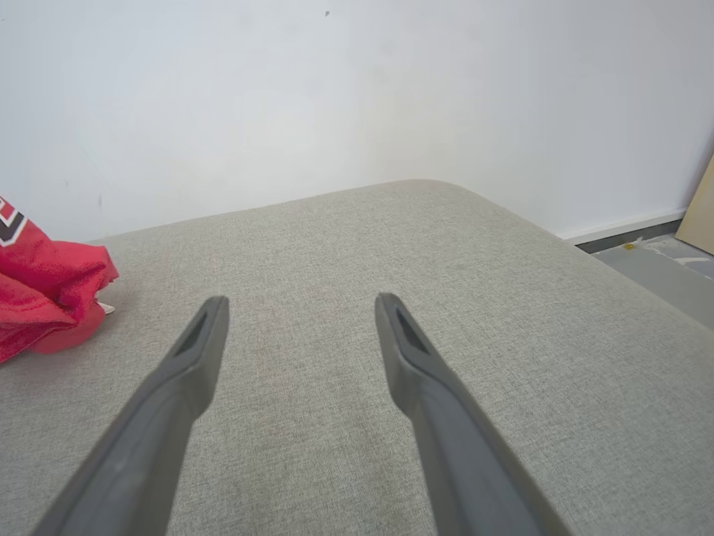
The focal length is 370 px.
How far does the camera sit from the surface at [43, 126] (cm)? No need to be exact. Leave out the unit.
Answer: 46
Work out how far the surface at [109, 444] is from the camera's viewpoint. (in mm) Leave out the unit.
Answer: 57
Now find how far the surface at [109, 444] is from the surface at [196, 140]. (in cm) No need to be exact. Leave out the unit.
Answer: 57
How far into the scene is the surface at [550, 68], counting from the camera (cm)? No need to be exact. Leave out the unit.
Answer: 67
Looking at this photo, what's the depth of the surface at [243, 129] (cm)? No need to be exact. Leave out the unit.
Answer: 55
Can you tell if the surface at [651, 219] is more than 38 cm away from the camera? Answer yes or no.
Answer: Yes
